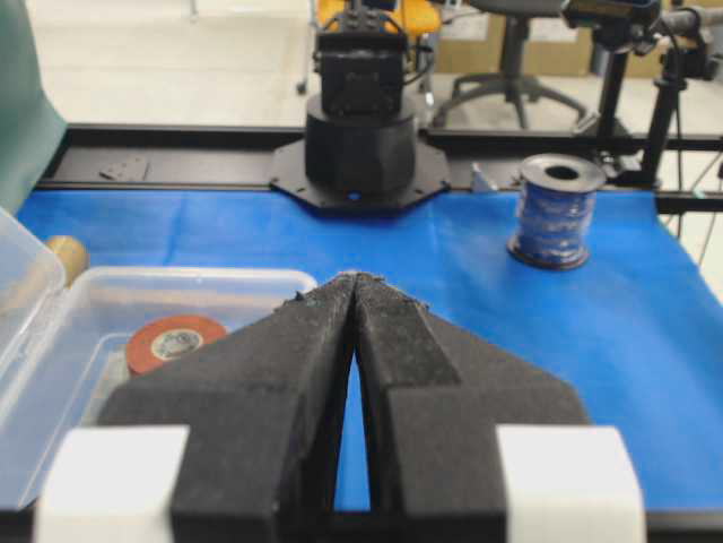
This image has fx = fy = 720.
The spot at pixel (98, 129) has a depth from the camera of 93.0 centimetres.
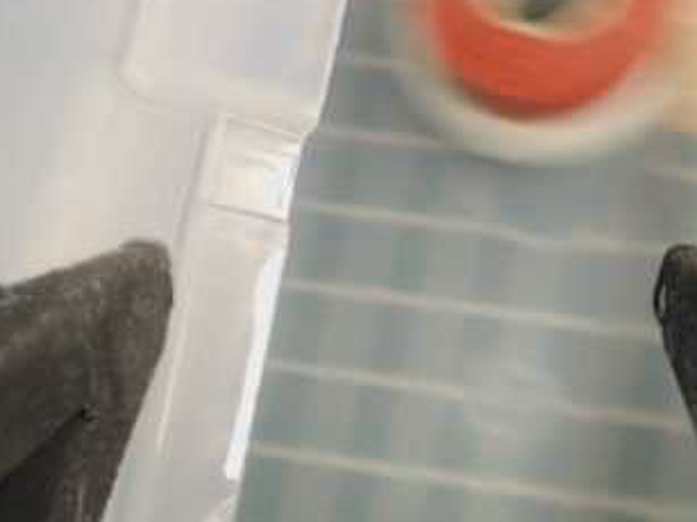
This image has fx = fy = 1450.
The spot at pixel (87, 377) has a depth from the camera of 14.1 centimetres.
